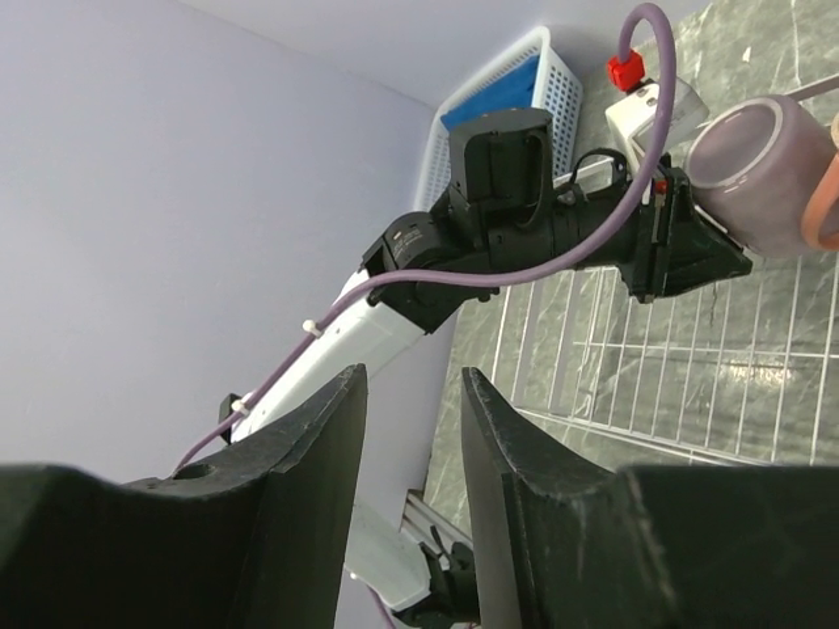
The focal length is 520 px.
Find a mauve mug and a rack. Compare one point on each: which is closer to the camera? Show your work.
Mauve mug: at (760, 177), depth ≈ 32.9 cm
Rack: at (656, 380), depth ≈ 53.4 cm
Depths: 32.9 < 53.4
Closer to the camera: mauve mug
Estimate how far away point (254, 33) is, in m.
0.850
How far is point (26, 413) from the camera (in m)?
0.713
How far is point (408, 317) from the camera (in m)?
0.385
